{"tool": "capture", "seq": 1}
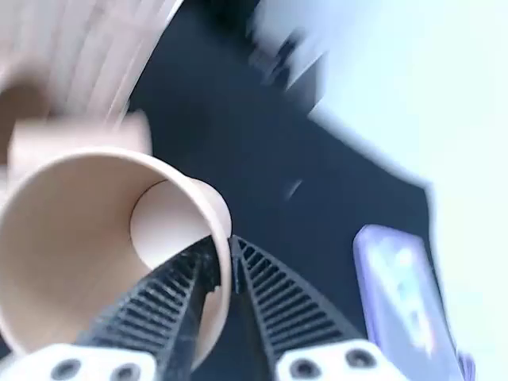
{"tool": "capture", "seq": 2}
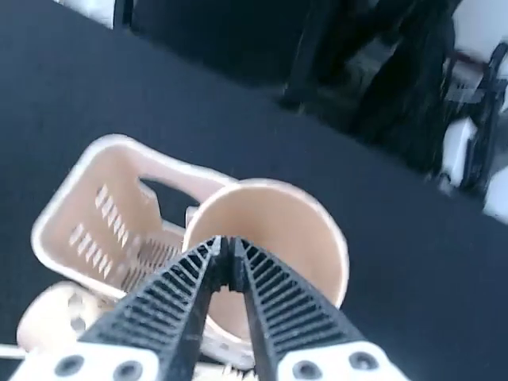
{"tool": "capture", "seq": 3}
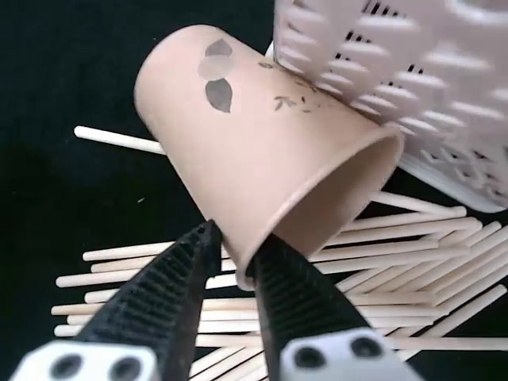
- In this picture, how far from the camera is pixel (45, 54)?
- 18.3 cm.
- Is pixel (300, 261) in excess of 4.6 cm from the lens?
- Yes
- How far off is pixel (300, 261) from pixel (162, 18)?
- approx 13.9 cm
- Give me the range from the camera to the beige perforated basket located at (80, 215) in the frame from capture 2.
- Somewhere near 21.6 cm.
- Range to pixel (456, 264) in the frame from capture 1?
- Maybe 67.8 cm.
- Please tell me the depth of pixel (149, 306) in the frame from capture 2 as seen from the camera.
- About 9.3 cm from the camera.
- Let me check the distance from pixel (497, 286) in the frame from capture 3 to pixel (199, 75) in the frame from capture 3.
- ~17.4 cm
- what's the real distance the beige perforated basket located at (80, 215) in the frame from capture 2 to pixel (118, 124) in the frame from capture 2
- Roughly 18.3 cm in a straight line.
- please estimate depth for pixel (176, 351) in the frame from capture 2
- Its depth is about 8.2 cm.
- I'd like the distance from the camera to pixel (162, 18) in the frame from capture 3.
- 18.0 cm from the camera.
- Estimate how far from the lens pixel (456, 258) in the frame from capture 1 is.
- 68.4 cm or so.
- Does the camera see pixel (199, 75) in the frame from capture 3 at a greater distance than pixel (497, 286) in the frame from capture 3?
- No
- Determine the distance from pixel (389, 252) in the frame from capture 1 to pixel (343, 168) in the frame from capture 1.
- About 13.8 cm apart.
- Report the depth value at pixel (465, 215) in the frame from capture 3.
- It's roughly 17.8 cm from the lens.
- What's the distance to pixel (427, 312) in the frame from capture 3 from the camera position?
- About 17.8 cm from the camera.
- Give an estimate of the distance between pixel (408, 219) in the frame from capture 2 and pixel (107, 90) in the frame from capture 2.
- They're about 34.6 cm apart.
